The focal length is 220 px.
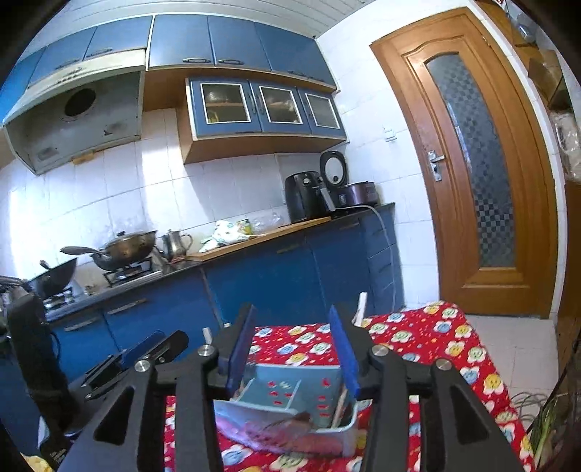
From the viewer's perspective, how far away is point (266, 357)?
0.426m

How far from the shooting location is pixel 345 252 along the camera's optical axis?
1.098m

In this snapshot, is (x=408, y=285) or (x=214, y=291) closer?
(x=214, y=291)

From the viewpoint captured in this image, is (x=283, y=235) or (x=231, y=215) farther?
(x=231, y=215)

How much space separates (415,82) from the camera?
2.906ft

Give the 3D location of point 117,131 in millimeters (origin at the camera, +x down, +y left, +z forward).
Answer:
(-634, 915, 775)

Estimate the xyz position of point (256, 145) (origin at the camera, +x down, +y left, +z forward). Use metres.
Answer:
(-0.629, 0.205, 1.196)

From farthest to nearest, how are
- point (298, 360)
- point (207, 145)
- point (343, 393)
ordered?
point (207, 145), point (298, 360), point (343, 393)

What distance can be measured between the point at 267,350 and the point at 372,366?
42.2 centimetres

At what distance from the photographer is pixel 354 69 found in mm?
1169

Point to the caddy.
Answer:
(291, 396)

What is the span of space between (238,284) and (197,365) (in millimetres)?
720

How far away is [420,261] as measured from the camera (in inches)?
52.17

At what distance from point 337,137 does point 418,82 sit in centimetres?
71.2

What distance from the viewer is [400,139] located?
3.835 ft

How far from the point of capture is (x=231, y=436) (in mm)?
213

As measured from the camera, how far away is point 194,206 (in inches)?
45.45

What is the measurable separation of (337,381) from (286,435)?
0.273ft
